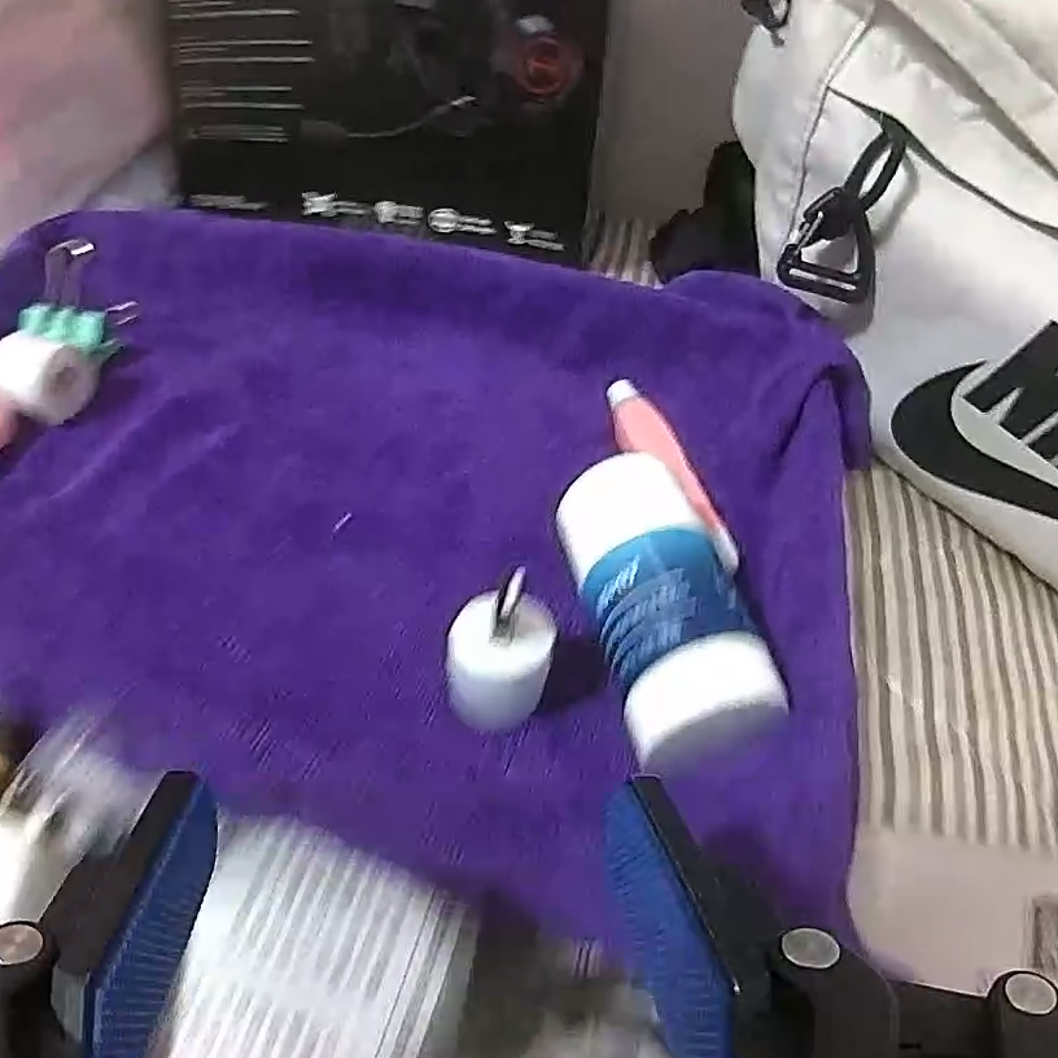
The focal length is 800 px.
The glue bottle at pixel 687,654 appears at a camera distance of 16.1 centimeters.
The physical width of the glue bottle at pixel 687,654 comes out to 3.3 centimeters.
